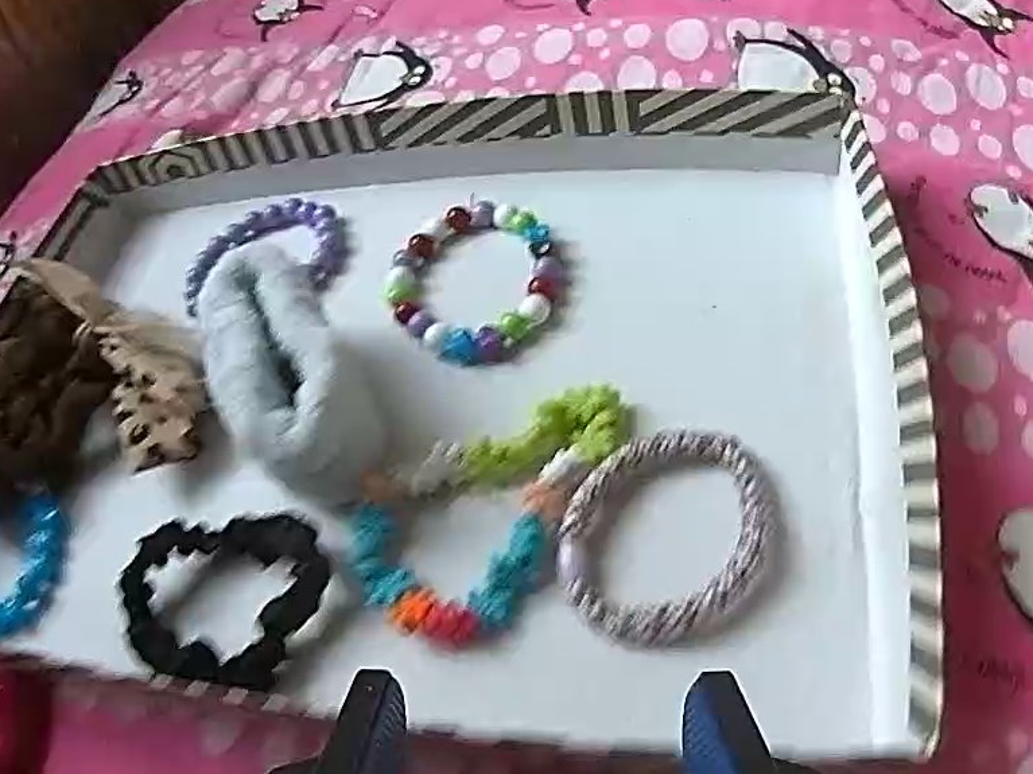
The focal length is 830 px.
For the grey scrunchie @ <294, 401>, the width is 1.6 inches.
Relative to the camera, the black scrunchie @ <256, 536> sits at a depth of 9.0 inches.
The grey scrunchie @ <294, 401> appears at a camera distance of 8.8 inches.
